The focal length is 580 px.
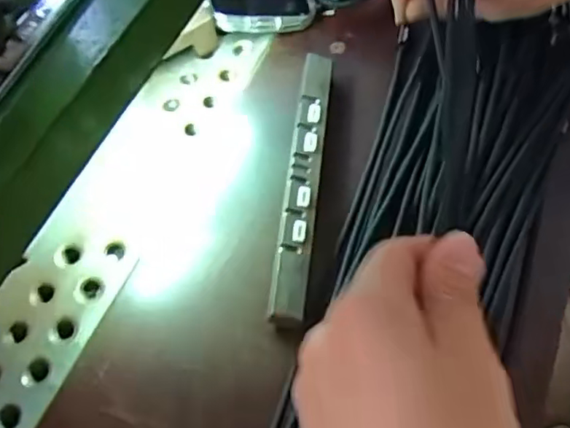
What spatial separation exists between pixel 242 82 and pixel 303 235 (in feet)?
0.47

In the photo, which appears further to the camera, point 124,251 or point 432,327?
point 124,251

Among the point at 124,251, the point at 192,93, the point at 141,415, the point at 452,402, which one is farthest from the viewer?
the point at 192,93

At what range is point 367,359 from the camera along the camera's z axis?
0.17 metres

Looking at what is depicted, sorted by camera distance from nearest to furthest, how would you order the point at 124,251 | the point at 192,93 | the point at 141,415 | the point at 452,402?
the point at 452,402 < the point at 141,415 < the point at 124,251 < the point at 192,93

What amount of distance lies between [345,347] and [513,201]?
19.8 cm

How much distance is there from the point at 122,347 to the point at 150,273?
0.04 m

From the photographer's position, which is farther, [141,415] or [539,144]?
[539,144]

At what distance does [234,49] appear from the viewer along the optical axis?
1.374 ft

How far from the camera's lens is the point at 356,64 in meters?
0.41

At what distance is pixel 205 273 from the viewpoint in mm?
332

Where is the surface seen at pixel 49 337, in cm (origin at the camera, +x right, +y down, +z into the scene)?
(-12.7, 6.6, 32.0)

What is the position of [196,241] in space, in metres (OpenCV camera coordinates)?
(-0.051, 0.016, 0.342)

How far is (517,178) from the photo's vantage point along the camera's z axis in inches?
13.31

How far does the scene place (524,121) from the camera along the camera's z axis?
35.0cm

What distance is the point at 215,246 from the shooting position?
1.108 ft

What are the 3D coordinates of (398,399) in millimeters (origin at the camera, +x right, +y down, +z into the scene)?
(33, 53, 169)

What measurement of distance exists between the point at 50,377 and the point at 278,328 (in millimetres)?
122

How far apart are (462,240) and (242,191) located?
178 mm

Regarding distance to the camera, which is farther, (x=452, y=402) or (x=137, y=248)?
(x=137, y=248)

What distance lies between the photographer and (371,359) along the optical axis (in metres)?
0.17

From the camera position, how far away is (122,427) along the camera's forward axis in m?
0.30

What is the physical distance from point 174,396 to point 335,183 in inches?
6.04
